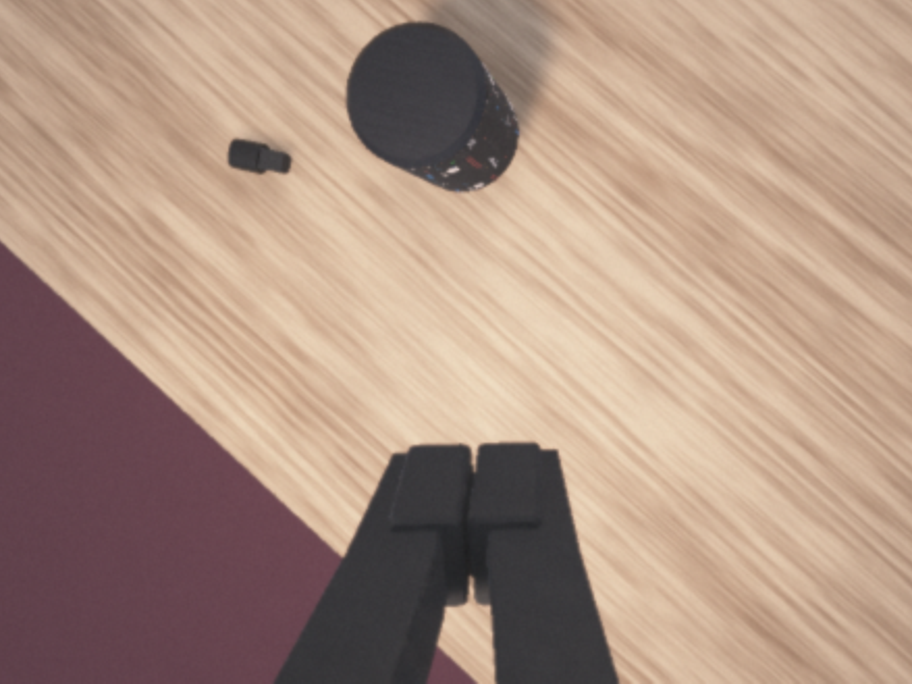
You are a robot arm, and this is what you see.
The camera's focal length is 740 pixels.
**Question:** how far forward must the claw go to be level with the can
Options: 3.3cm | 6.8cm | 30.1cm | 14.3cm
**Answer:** 30.1cm

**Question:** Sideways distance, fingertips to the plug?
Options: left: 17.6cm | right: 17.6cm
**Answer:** left: 17.6cm

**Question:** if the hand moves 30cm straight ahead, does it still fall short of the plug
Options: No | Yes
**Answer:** Yes

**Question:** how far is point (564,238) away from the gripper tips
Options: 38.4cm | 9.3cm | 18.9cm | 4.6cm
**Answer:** 38.4cm

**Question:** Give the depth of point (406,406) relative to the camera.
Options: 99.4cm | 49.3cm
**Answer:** 49.3cm

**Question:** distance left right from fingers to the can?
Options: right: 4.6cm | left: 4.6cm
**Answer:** left: 4.6cm

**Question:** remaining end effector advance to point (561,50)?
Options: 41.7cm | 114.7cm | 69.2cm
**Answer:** 41.7cm

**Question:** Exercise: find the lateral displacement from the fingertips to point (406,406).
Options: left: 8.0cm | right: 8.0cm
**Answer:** left: 8.0cm

